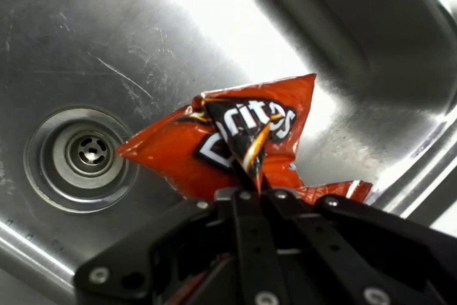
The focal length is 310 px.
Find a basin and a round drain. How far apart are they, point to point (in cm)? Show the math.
Basin: pixel (48, 74), depth: about 30.7 cm
Round drain: pixel (82, 177), depth: about 35.9 cm
Offset in the image plane: about 10.8 cm
Depth offset = 35.9 - 30.7 = 5.2 cm
Total distance = sqrt(offset in the image plane^2 + depth offset^2) = sqrt(10.8^2 + 5.2^2) = 12.0 cm
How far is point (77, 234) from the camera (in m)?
0.343
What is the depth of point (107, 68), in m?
0.312
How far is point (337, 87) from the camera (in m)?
0.328
